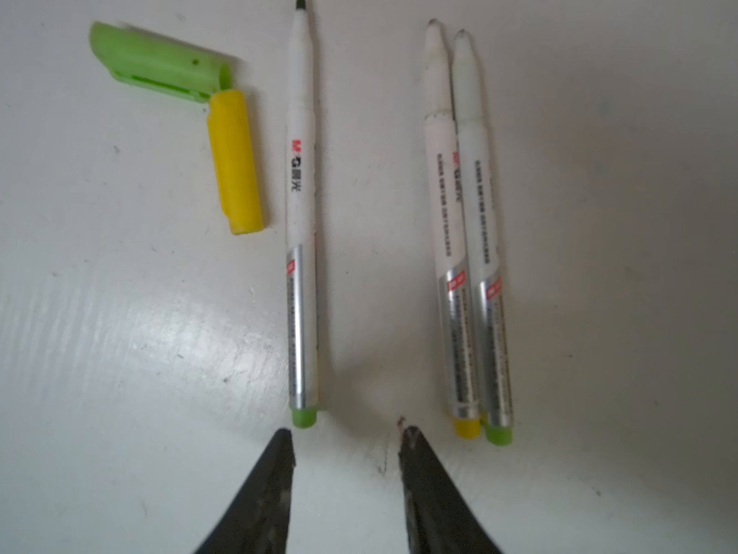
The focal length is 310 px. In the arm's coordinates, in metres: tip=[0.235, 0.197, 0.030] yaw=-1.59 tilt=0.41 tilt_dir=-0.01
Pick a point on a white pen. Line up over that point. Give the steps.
White pen: at (485, 280)
Where the gripper would land: (344, 408)
Error right in the picture ≈ 0.047 m
Error up in the picture ≈ 0.046 m
Picture right, in the arm's axes = (cos(yaw), sin(yaw)) = (cos(-1.59), sin(-1.59)) = (-0.019, -1.000)
Picture up, in the arm's axes = (-sin(yaw), cos(yaw)) = (1.000, -0.019)
Move = error right × picture right + error up × picture up = 0.047 × (-0.019, -1.000) + 0.046 × (1.000, -0.019) = (0.045, -0.048) m
Target = tip + move = (0.235, 0.197) + (0.045, -0.048) = (0.280, 0.149) m
Length of the move = √(0.045² + (-0.048)²) = 0.066 m
Lined up to begin with (within 0.02 m)? 0.066 ≥ 0.02, so no
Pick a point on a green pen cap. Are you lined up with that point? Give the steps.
Green pen cap: at (150, 62)
Where the gripper would land: (344, 408)
Error right in the picture ≈ -0.061 m
Error up in the picture ≈ 0.110 m
Picture right, in the arm's axes = (cos(yaw), sin(yaw)) = (cos(-1.59), sin(-1.59)) = (-0.019, -1.000)
Picture up, in the arm's axes = (-sin(yaw), cos(yaw)) = (1.000, -0.019)
Move = error right × picture right + error up × picture up = -0.061 × (-0.019, -1.000) + 0.110 × (1.000, -0.019) = (0.111, 0.059) m
Target = tip + move = (0.235, 0.197) + (0.111, 0.059) = (0.346, 0.256) m
Length of the move = √(0.111² + 0.059²) = 0.126 m
Lined up (within 0.02 m)? 0.126 ≥ 0.02, so no
